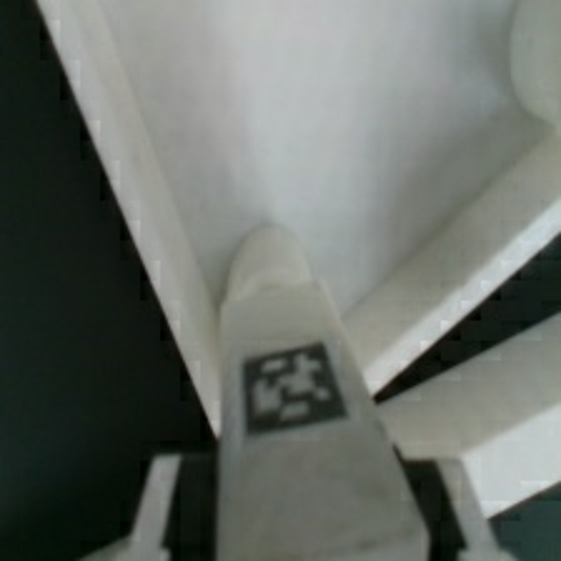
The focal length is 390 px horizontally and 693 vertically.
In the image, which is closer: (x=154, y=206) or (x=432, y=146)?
(x=154, y=206)

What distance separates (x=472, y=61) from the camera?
14.0 cm

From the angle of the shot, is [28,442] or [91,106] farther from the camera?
[28,442]

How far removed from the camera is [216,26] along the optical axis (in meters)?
0.13

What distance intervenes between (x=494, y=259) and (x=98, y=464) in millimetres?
158

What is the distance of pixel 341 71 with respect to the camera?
137mm

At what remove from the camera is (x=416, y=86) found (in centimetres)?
14.1

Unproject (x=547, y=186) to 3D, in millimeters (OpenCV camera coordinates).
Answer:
(93, -18, 140)

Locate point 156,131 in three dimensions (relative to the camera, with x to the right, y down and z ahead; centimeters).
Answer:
(-4.4, -2.8, 13.6)

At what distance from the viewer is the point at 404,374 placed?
0.552 ft

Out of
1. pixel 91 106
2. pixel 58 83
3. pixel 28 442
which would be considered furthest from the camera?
pixel 28 442

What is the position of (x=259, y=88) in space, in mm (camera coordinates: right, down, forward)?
(-9, -36, 136)

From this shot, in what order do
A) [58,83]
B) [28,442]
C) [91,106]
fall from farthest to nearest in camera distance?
[28,442] > [58,83] > [91,106]

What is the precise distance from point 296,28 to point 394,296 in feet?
0.21

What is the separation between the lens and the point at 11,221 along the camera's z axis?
0.14 metres

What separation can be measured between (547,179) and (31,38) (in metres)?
0.18

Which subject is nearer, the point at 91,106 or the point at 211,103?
the point at 91,106

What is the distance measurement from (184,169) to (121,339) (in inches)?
1.83

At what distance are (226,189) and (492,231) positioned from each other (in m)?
0.10

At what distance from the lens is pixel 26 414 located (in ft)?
0.51

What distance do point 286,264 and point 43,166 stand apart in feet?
0.29

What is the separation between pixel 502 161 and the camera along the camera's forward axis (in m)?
0.15

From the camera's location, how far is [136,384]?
0.516 feet
